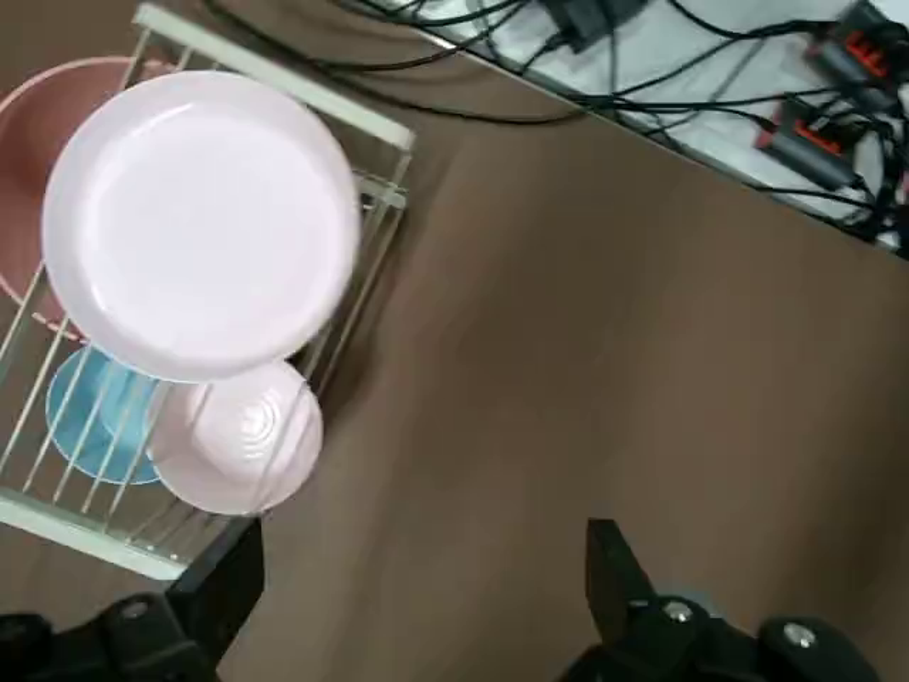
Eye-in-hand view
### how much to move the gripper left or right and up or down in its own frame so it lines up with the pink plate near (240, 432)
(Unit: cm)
left: 15.8 cm, down: 4.5 cm

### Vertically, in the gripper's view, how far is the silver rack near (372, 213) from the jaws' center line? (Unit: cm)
up: 13.0 cm

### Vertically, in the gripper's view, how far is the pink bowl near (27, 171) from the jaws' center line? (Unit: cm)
up: 14.6 cm

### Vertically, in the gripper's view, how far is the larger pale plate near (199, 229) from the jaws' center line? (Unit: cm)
up: 10.0 cm

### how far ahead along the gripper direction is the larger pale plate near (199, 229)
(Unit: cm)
19.3 cm

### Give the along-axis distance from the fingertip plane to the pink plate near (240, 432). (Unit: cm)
25.0 cm

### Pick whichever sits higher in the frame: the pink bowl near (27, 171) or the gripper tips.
the pink bowl near (27, 171)

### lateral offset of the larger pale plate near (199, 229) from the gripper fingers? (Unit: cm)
left: 15.3 cm

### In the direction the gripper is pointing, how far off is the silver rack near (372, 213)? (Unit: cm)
37.7 cm

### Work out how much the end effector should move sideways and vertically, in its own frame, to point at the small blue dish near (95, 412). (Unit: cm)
left: 27.3 cm, down: 3.2 cm

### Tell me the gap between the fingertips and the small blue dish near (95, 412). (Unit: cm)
37.6 cm

